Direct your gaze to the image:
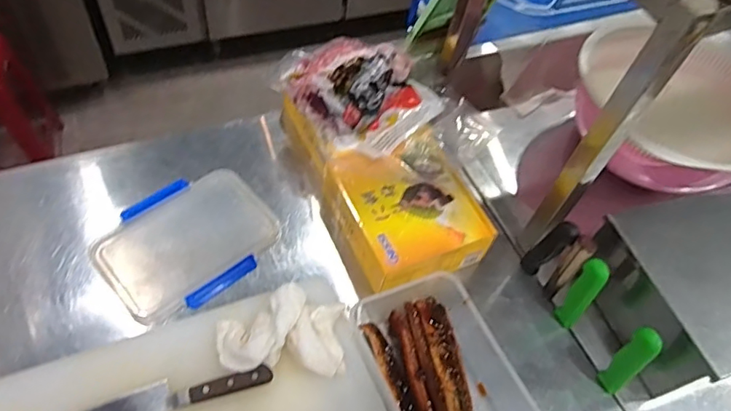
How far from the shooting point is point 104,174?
81.8 centimetres

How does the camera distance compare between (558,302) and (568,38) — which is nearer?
(558,302)

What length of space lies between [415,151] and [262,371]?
40.1cm

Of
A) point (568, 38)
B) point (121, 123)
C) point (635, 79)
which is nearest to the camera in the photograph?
point (635, 79)

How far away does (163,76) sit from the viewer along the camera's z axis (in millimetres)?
2014

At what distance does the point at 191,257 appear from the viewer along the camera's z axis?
760 mm

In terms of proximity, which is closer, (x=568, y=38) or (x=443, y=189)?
(x=443, y=189)

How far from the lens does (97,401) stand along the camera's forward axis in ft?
1.982

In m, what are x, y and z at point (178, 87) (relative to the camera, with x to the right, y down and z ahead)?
(-0.739, -0.458, 2.037)

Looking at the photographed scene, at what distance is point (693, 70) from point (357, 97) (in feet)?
2.046

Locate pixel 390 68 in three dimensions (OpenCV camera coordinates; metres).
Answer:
(0.036, -0.208, 0.819)

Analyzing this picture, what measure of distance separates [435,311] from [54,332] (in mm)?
513

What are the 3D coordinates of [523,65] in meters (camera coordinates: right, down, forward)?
(0.292, -0.258, 1.011)

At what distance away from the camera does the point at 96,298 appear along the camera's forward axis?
2.300 feet

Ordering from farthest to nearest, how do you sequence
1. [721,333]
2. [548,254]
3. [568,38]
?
[568,38]
[548,254]
[721,333]

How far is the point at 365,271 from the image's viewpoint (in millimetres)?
740

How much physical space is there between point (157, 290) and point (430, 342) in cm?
38.6

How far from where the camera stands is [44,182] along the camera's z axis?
791 mm

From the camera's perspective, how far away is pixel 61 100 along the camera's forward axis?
5.944ft

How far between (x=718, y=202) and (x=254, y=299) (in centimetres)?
67.4

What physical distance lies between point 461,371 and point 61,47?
68.56 inches

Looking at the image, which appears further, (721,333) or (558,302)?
(558,302)

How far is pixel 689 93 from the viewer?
3.227ft
